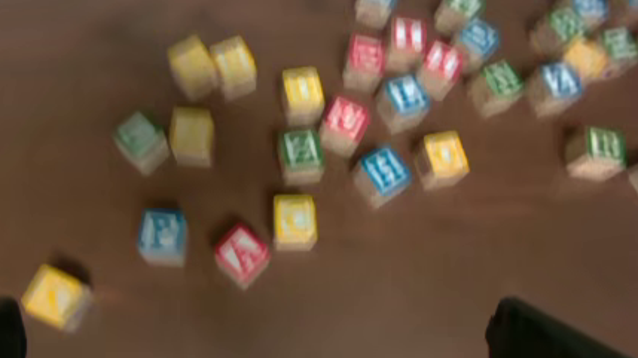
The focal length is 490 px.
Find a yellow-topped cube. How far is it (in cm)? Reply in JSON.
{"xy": [194, 127], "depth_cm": 39.0}
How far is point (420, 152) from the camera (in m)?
0.403
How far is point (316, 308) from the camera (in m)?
0.366
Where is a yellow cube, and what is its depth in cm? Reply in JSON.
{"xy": [296, 220], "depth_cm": 36.2}
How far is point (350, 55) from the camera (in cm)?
42.9
